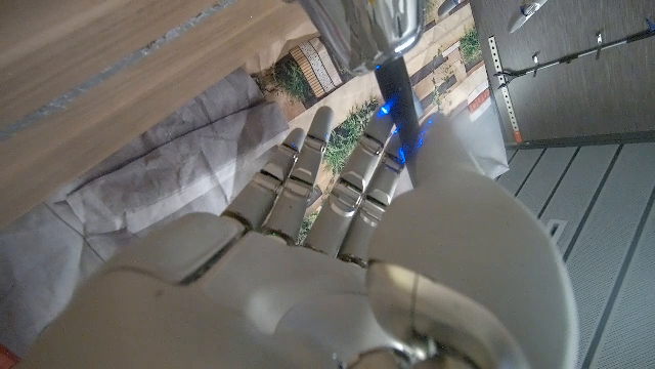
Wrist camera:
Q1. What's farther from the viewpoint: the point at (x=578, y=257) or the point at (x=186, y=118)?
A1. The point at (x=578, y=257).

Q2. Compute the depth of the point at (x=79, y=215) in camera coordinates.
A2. Approx. 0.42 m.

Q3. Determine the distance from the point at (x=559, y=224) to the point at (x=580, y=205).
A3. Approx. 0.18 m.

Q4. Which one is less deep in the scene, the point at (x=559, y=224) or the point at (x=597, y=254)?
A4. The point at (x=597, y=254).

